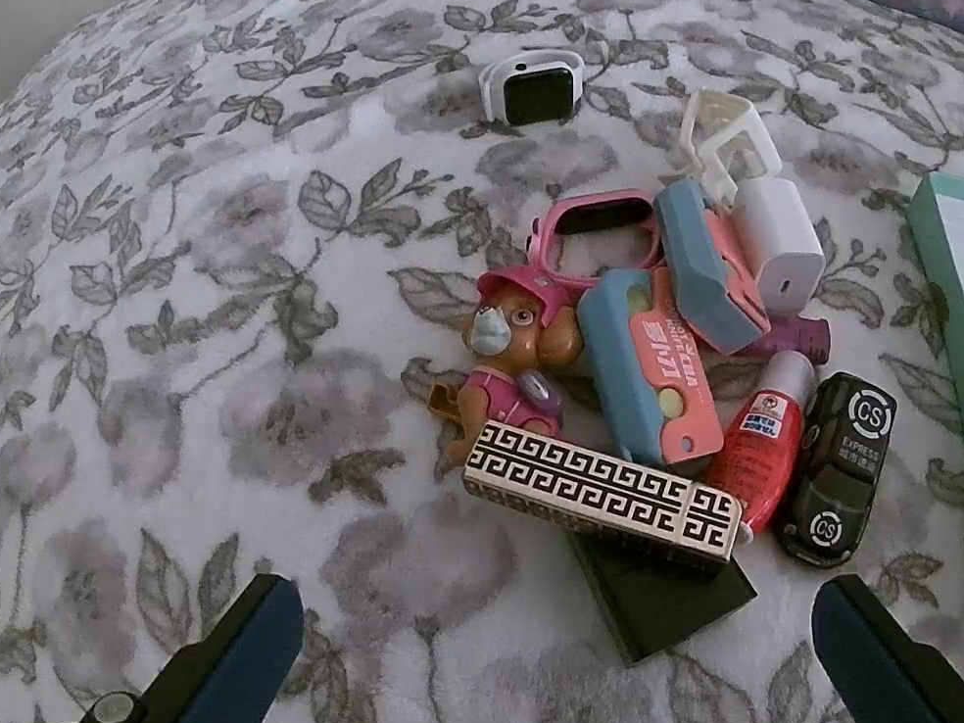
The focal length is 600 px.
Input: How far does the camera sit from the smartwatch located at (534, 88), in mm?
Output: 274 mm
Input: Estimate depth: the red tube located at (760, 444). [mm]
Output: 192 mm
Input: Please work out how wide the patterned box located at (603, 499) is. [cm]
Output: 2.2 cm
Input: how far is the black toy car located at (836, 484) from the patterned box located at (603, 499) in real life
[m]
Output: 0.083 m
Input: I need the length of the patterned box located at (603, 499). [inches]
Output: 3.1 in
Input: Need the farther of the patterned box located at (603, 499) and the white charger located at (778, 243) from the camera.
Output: the white charger
